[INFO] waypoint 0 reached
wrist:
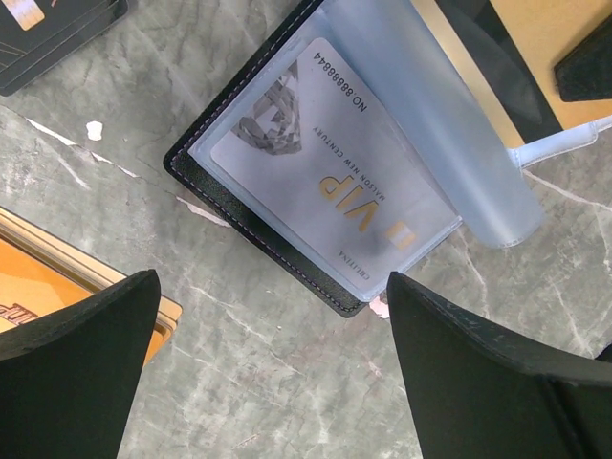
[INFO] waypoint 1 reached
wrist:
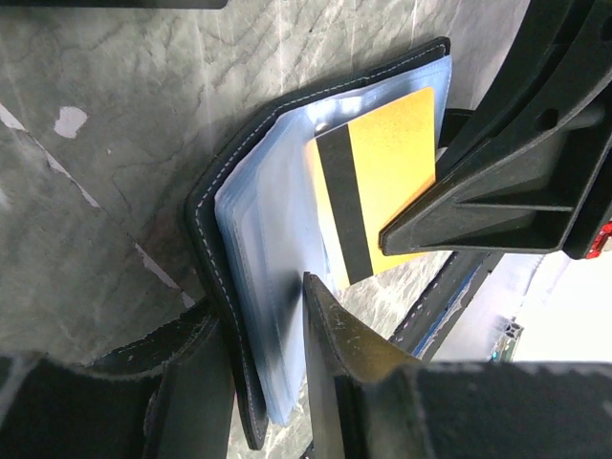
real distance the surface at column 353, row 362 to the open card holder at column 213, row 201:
0.053 m
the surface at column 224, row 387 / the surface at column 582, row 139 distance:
0.162 m
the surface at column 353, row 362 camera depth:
0.072 m
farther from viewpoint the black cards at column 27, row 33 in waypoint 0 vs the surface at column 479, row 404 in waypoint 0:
the black cards at column 27, row 33 in waypoint 0
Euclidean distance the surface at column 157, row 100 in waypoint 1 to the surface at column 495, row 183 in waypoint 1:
0.139 m
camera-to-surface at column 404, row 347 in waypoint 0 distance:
0.131 m
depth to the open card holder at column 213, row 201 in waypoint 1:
0.102 m
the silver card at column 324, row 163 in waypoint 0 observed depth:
0.150 m
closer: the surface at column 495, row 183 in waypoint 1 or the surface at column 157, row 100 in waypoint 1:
the surface at column 157, row 100 in waypoint 1
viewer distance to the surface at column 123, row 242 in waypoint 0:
0.165 m
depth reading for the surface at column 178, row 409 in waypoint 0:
0.203 m
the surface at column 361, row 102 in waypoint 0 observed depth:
0.141 m
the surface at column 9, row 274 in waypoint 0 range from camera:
0.156 m
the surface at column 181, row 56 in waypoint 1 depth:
0.102 m
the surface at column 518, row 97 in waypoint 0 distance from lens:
0.140 m
